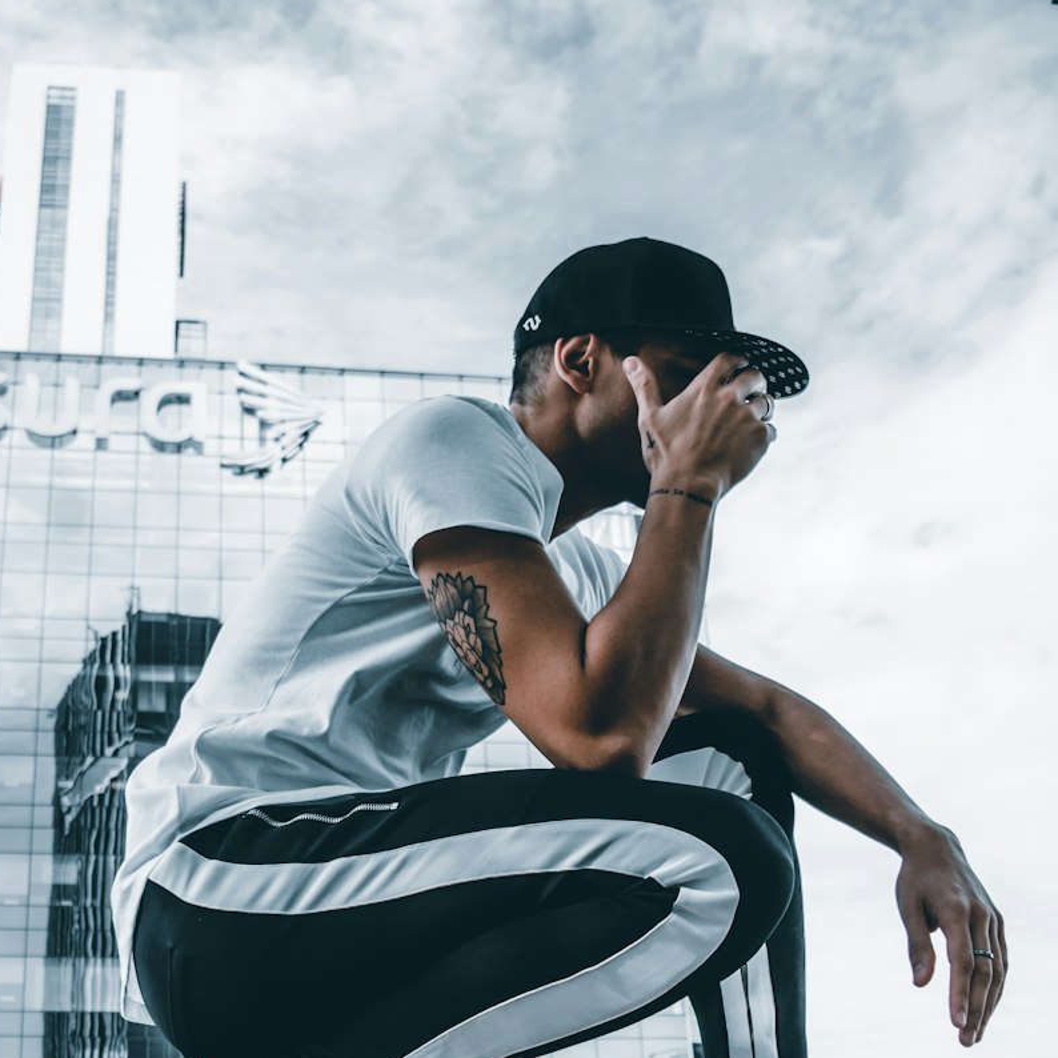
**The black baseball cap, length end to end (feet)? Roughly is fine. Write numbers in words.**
One foot

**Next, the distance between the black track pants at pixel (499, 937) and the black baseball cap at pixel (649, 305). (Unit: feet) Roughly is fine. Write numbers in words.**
Two feet

